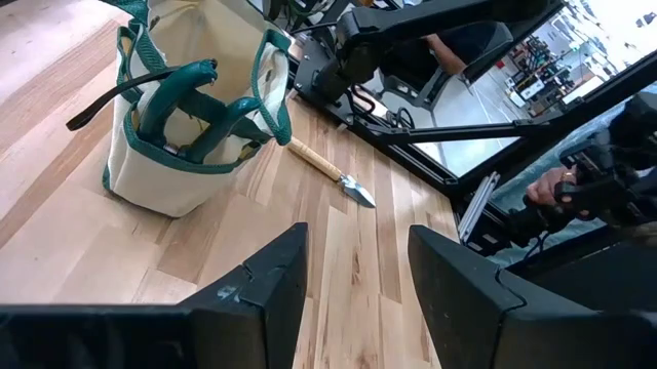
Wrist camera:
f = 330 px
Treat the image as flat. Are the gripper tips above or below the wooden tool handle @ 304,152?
below
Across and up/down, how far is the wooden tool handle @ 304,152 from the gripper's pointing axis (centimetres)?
4.9 cm left / 6.1 cm down
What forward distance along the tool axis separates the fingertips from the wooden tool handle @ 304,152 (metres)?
0.372 m
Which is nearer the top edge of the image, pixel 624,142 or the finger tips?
pixel 624,142
